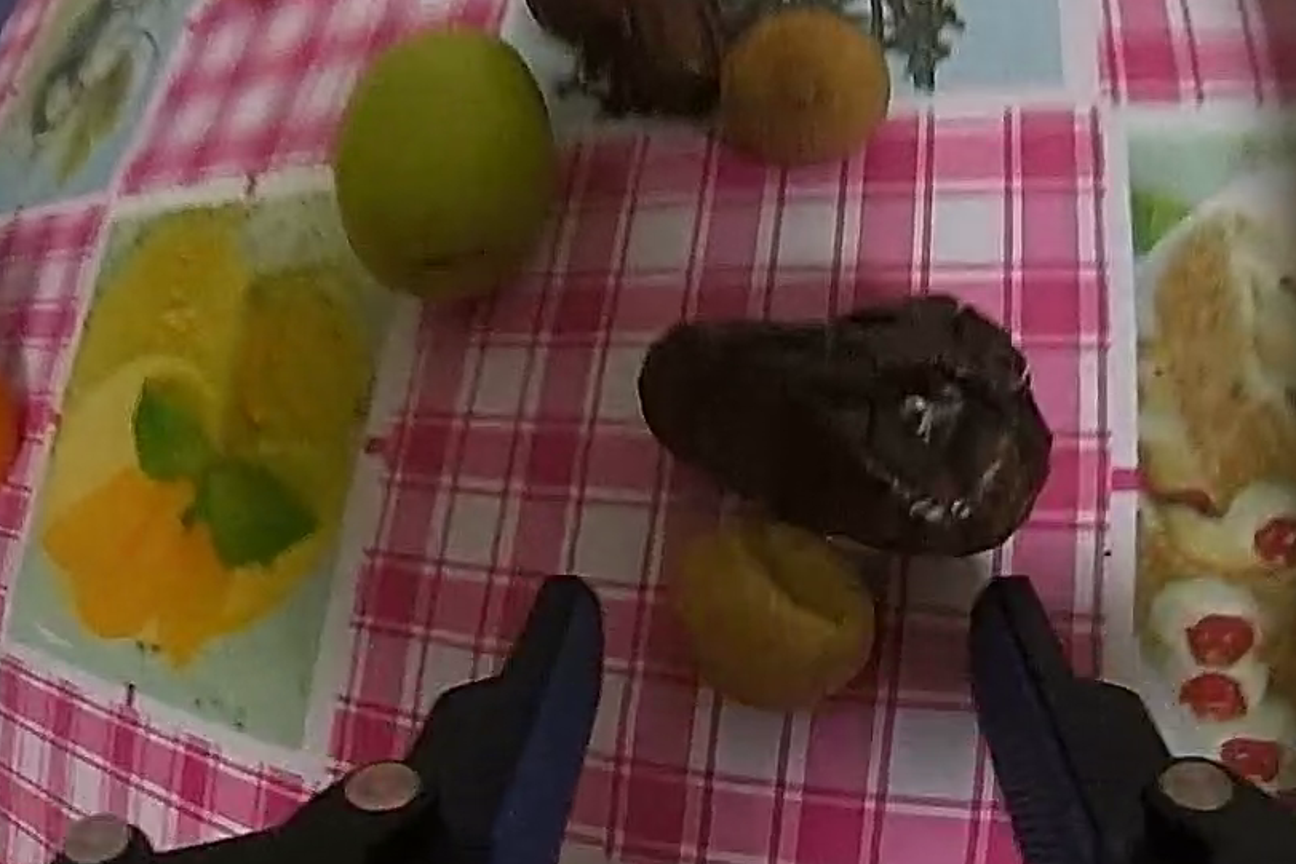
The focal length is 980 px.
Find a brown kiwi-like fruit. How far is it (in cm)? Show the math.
Position in the image: (807, 85)
Opposite edges: (723, 72), (889, 105)
Span in the image = √((889 − 723)² + (105 − 72)²) = 169 px
Real span ≈ 2.6 cm
Distance = focal length × real span / span in the image = 980 × 2.6 / 169 = 15.1 cm
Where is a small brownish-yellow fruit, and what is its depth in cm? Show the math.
Position in the image: (775, 612)
Opposite edges: (718, 513), (822, 702)
Span in the image = √((822 − 718)² + (702 − 513)²) = 216 px
Real span ≈ 2.8 cm
Distance = focal length × real span / span in the image = 980 × 2.8 / 216 = 12.7 cm
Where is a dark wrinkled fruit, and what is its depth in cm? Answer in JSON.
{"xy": [847, 436], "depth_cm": 10.7}
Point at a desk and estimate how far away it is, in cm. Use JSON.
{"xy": [783, 213], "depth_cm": 16.1}
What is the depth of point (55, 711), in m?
0.167
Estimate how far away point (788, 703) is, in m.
0.119
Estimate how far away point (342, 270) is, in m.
0.185
